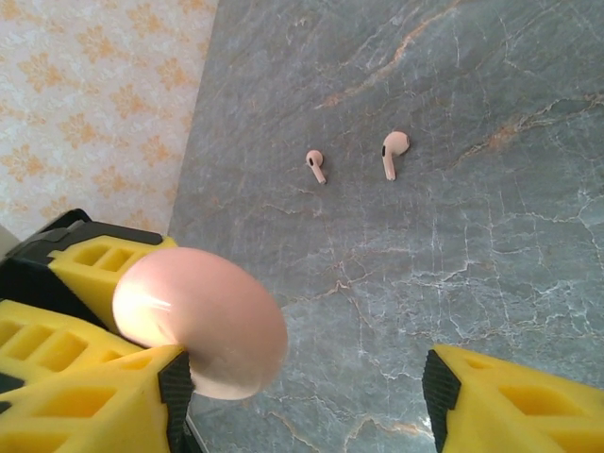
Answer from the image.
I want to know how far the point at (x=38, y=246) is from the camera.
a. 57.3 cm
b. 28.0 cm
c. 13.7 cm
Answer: c. 13.7 cm
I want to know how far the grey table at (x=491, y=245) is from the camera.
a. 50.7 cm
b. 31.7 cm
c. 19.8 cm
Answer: c. 19.8 cm
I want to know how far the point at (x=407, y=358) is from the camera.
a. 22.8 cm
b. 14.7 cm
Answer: a. 22.8 cm
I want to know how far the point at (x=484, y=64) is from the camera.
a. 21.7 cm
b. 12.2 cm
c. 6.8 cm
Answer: a. 21.7 cm
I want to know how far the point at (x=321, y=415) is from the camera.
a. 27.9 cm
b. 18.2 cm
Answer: a. 27.9 cm
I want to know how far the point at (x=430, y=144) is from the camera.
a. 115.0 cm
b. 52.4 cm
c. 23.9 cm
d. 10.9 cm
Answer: c. 23.9 cm
